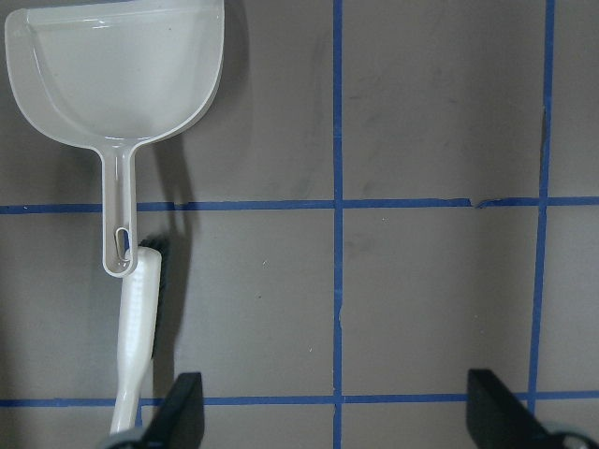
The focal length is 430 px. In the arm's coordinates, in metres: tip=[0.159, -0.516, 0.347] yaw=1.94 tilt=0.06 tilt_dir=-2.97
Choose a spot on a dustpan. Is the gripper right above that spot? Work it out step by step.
Dustpan: pixel (110, 79)
Going straight down, the gripper lands at: (311, 261)
Gap right in the picture ~ -0.218 m
Gap up in the picture ~ 0.211 m
Picture right, in the arm's axes = (cos(yaw), sin(yaw)) = (cos(1.94), sin(1.94)) = (-0.361, 0.933)
Picture up, in the arm's axes = (-sin(yaw), cos(yaw)) = (-0.933, -0.361)
Move = gap right * picture right + gap up * picture up = -0.218 * (-0.361, 0.933) + 0.211 * (-0.933, -0.361) = (-0.118, -0.280) m
New position = tip + move = (0.159, -0.516) + (-0.118, -0.280) = (0.041, -0.796) m
Distance to move = sqrt((-0.118)**2 + (-0.280)**2) = 0.304 m
Lined up (within 0.02 m)? 0.304 >= 0.02, so no
